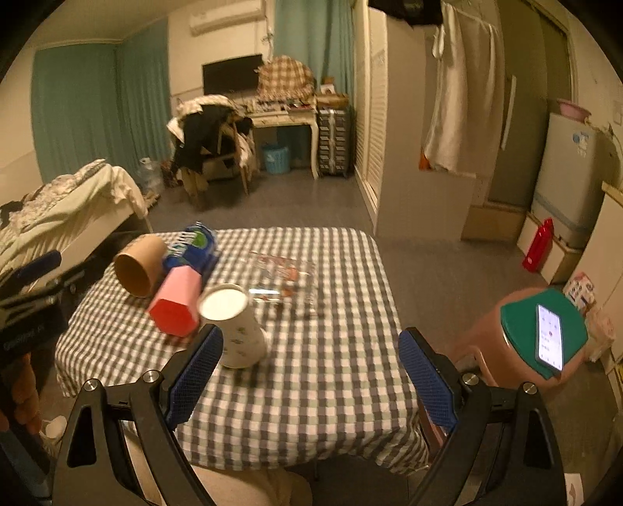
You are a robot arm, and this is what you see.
**Question:** Please tell me the depth of the checked tablecloth located at (311, 373) as seen from the camera. Answer in cm.
**Answer:** 24.7 centimetres.

**Question:** Tell me the distance between the white paper cup located at (233, 331) and the checked tablecloth located at (311, 373). Answer in cm.
**Answer:** 9.8 centimetres.

**Question:** Check: the white paper cup located at (233, 331) nearer than 13 centimetres to camera?
**Answer:** Nope.

**Question:** From this vantage point, how far off is the spot at (184, 238)? Answer in cm.
**Answer:** 36.1 centimetres.

